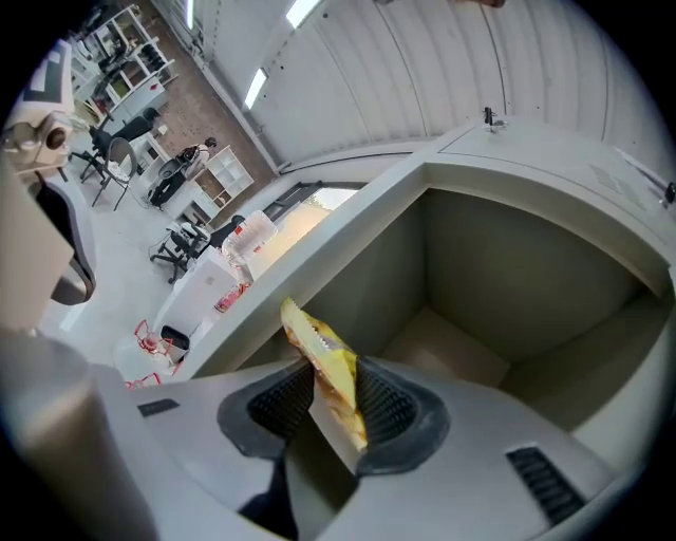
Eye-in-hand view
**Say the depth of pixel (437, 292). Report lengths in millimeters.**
303 millimeters

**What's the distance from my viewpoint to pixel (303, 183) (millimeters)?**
3309 millimeters

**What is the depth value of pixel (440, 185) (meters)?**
0.127 meters

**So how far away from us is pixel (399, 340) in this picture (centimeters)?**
39.8 centimeters

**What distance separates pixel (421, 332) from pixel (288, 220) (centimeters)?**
233.5 centimeters

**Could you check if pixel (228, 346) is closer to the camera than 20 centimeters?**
yes

